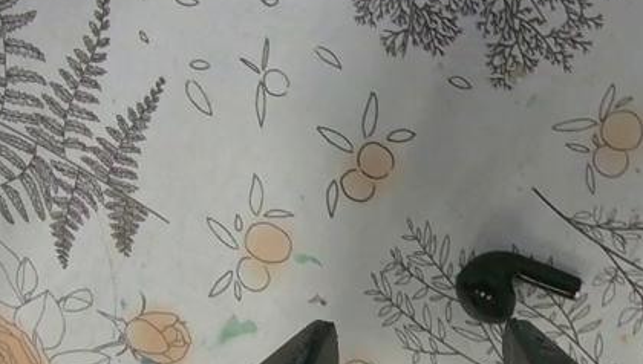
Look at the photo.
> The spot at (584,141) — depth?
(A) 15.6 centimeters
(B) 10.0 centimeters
(A)
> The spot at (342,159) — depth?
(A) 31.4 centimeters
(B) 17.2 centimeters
(B)
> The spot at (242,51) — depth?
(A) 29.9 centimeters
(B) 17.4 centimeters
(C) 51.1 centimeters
(B)
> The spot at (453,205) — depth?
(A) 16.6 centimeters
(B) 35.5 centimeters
(A)
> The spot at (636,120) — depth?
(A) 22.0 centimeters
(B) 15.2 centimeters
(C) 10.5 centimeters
(B)
